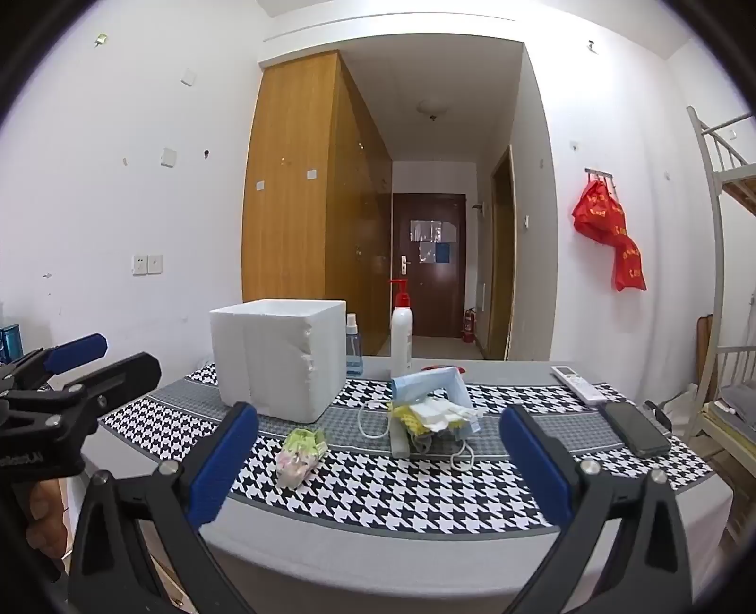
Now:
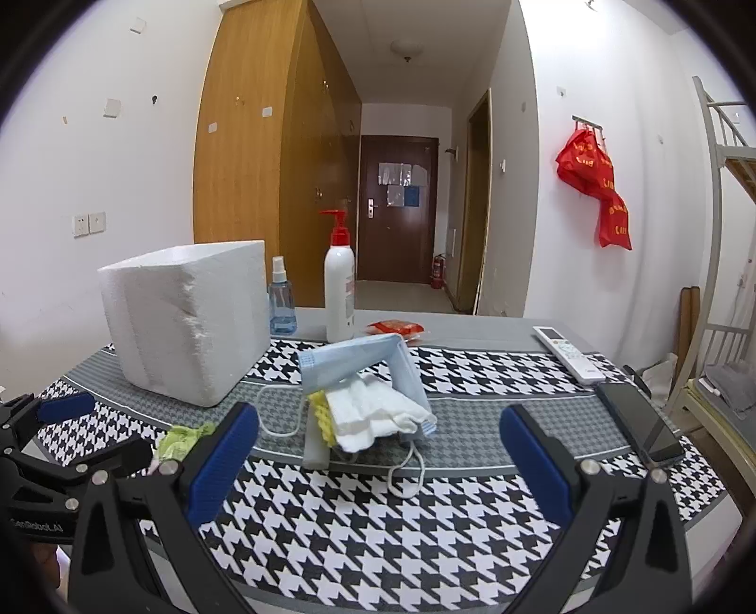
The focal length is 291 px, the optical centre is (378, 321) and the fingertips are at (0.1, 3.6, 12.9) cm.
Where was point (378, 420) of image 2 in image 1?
[449, 414]
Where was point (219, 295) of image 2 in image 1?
[322, 341]
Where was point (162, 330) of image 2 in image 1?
[279, 363]
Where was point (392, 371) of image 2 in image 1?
[451, 394]
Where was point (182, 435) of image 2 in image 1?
[302, 436]
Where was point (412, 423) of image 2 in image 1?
[469, 416]
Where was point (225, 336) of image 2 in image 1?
[324, 371]
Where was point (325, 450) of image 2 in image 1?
[407, 445]
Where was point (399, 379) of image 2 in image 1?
[456, 398]
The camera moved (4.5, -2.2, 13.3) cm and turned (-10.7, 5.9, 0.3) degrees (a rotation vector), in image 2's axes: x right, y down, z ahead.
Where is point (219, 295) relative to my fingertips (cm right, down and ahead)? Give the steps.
Match in image 1: (322, 341)
Lens distortion: too large to triangulate
Depth by eye ~ 27.6 cm
Right of the camera ~ -17.0 cm
Down from the camera ~ -2.8 cm
From the fingertips = (right, down, depth) - fingertips = (-17.0, -2.8, 27.6) - (0.1, 3.6, 12.9) = (-17.1, -6.4, 14.7) cm
Is that point where the fingertips would close? no
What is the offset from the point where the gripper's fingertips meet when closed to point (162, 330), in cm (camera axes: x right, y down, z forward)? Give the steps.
Match in image 1: (279, 363)
Lens distortion: too large to triangulate
Depth by eye ~ 23.9 cm
Right of the camera ~ -22.3 cm
Down from the camera ~ 0.9 cm
From the fingertips = (right, down, depth) - fingertips = (-22.3, 0.9, 23.9) - (0.1, 3.6, 12.9) = (-22.4, -2.7, 11.0) cm
Is that point where the fingertips would close? no
